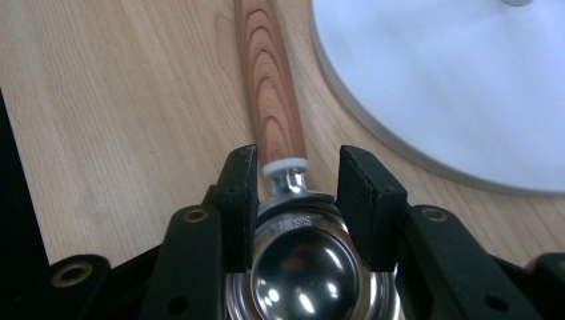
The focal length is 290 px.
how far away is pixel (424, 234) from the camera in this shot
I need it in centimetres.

6.3cm

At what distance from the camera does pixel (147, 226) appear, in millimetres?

138mm

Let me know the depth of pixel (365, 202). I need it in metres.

0.077m

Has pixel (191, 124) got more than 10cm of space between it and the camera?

yes

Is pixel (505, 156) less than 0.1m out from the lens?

no

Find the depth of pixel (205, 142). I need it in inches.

5.8in

